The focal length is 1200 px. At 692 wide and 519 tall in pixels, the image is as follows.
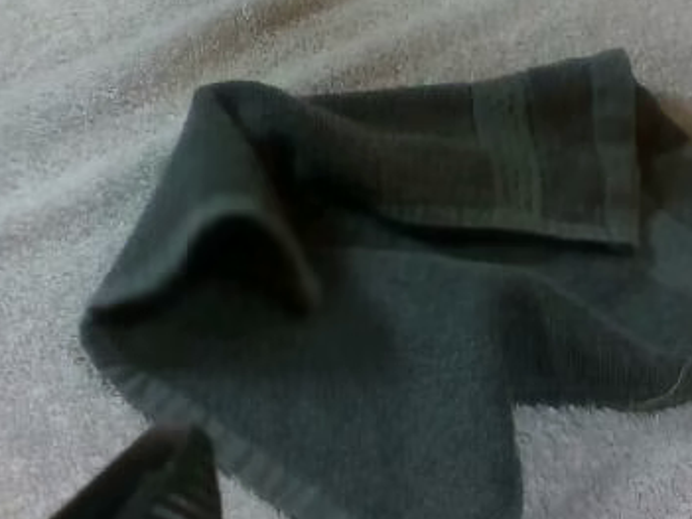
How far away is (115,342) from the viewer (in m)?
0.439

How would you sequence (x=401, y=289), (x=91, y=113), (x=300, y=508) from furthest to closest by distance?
(x=91, y=113) → (x=401, y=289) → (x=300, y=508)

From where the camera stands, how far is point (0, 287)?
1.510 ft

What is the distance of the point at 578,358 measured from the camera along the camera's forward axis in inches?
17.15

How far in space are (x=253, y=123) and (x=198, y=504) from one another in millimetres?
374

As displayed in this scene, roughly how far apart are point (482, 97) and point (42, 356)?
20.7cm

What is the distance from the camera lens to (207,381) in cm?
43.5

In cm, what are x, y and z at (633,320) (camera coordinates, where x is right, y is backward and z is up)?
(11.0, -45.5, -2.4)

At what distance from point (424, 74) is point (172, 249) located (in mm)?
167

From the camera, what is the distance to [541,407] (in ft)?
1.433

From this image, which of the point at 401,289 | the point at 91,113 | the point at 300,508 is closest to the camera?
the point at 300,508

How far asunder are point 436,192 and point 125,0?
0.184m

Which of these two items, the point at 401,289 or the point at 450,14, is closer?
the point at 401,289

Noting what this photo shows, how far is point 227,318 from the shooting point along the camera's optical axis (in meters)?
0.449

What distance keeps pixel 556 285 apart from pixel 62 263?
18.8cm

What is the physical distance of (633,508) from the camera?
0.412 m

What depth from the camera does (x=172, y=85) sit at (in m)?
0.529

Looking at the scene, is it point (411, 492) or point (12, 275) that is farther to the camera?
point (12, 275)

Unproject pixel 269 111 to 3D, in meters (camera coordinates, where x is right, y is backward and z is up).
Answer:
(-0.030, -0.470, 0.058)

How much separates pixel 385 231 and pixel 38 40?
18.4cm

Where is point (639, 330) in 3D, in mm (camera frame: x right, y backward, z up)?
(112, -452, -27)

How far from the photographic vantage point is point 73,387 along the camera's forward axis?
435 millimetres

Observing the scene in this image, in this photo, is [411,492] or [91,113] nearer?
[411,492]
